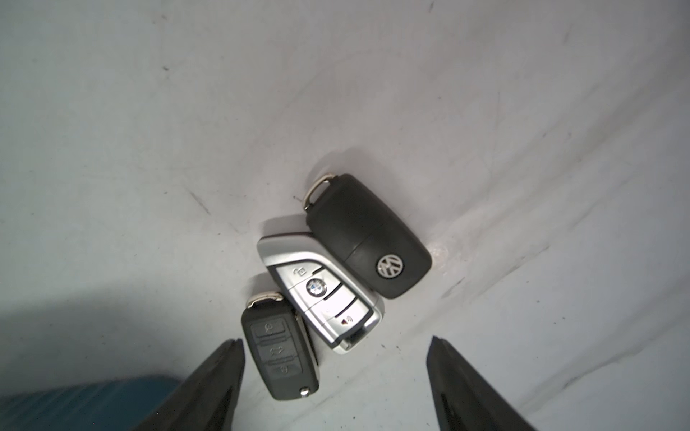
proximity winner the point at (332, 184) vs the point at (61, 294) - the point at (332, 184)
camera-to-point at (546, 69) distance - 10.5 cm
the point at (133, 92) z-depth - 11.2 cm
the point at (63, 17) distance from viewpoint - 10.4 cm
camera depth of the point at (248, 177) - 12.2 cm
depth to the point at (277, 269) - 12.4 cm
